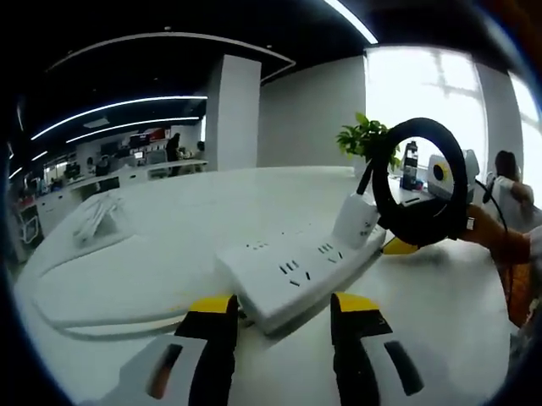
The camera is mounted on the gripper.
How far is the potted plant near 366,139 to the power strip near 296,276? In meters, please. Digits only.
0.872

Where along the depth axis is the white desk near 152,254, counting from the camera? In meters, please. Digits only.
0.184

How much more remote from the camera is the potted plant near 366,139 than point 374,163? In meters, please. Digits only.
0.626

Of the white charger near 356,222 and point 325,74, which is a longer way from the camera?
point 325,74

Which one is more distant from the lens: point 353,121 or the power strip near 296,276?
point 353,121

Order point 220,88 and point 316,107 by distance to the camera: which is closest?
point 220,88

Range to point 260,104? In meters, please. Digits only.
3.489

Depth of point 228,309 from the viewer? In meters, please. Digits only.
0.087

